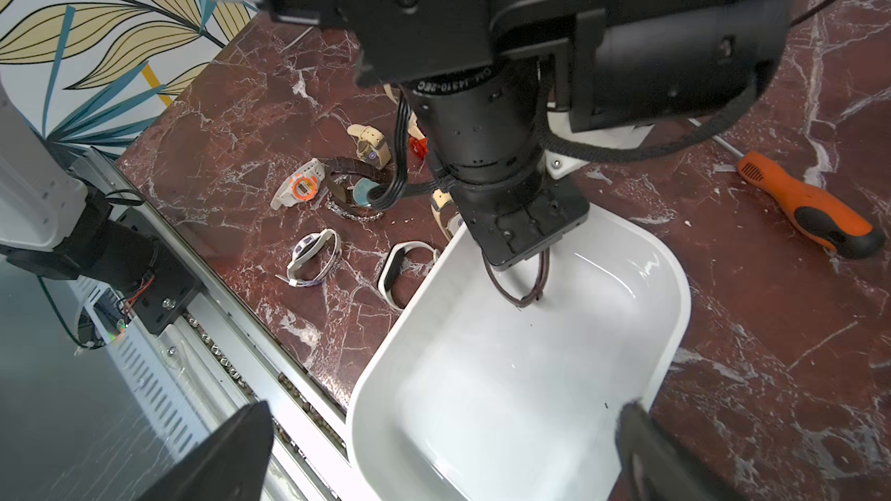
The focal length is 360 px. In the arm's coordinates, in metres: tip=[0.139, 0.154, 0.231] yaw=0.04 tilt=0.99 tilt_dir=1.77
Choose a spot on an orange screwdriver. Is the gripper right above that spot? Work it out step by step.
Orange screwdriver: pixel (820, 215)
Spot straight below the gripper: (503, 427)
Error right in the image ≈ 0.247 m
Error up in the image ≈ 0.131 m
Image right, in the arm's axes = (cos(yaw), sin(yaw)) = (cos(0.04), sin(0.04)) = (0.999, 0.040)
Image up, in the arm's axes = (-sin(yaw), cos(yaw)) = (-0.040, 0.999)
Move = error right × image right + error up × image up = 0.247 × (0.999, 0.040) + 0.131 × (-0.040, 0.999) = (0.242, 0.141) m
Goal = tip + move = (0.139, 0.154) + (0.242, 0.141) = (0.381, 0.295) m
Length of the move = √(0.242² + 0.141²) = 0.280 m
Lined up (within 0.02 m)? 0.280 ≥ 0.02, so no
